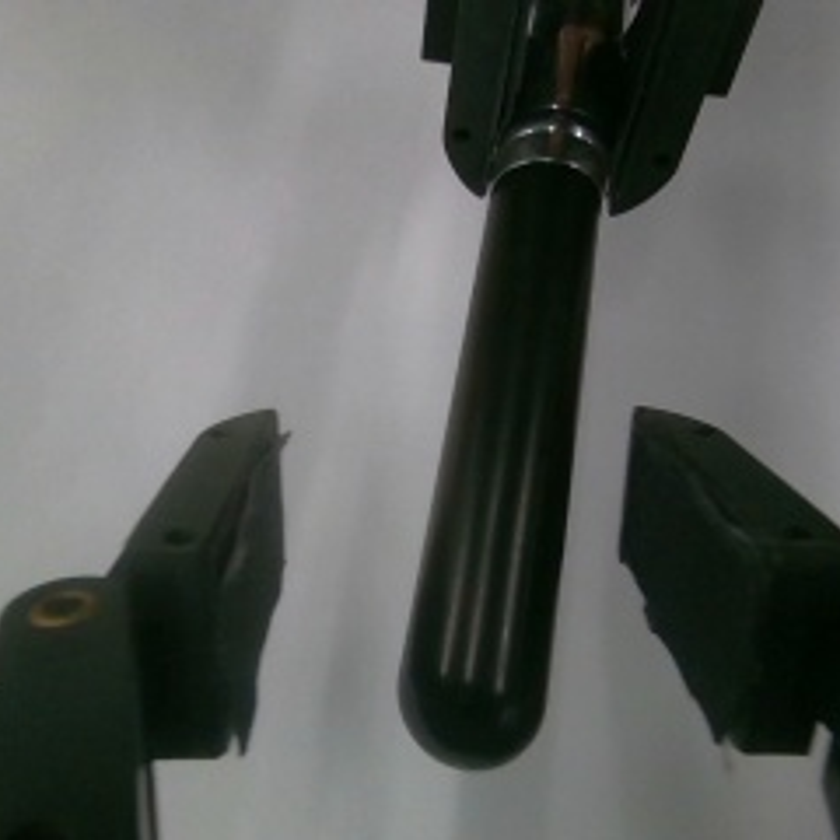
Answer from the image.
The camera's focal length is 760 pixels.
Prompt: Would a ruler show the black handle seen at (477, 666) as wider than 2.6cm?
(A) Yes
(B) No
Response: (B)

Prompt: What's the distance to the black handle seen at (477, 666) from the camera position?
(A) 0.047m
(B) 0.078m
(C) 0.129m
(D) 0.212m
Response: (B)

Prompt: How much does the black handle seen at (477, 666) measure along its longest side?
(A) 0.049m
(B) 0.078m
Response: (B)

